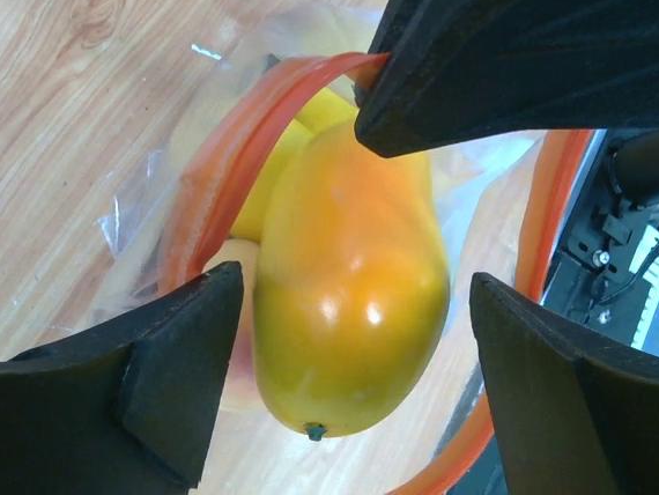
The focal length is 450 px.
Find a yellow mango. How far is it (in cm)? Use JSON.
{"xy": [353, 283], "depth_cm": 13.0}
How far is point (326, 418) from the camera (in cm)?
13.4
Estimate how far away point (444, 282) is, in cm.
14.5
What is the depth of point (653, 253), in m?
0.409
